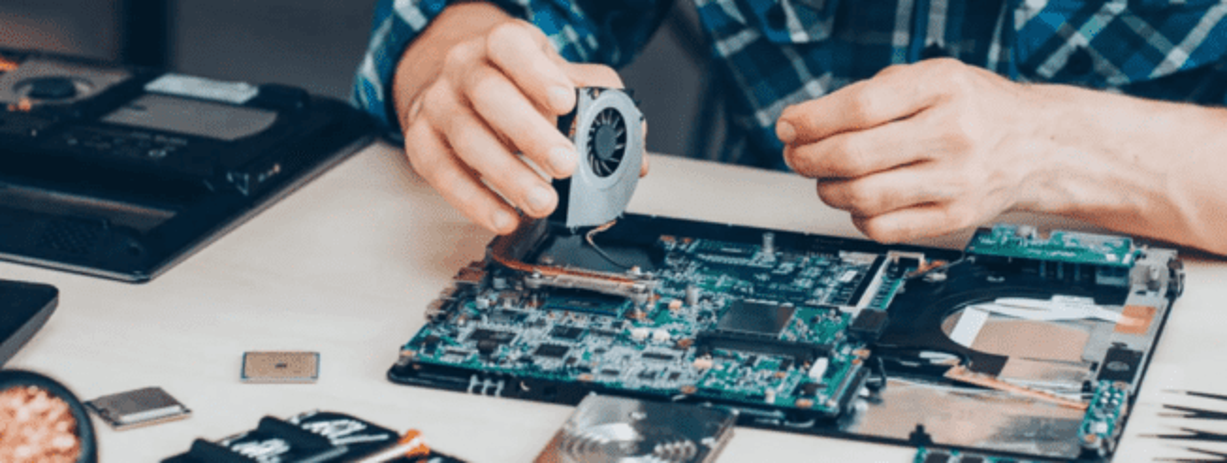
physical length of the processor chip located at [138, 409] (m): 0.042
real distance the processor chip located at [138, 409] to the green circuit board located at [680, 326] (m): 0.222
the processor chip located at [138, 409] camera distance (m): 0.831
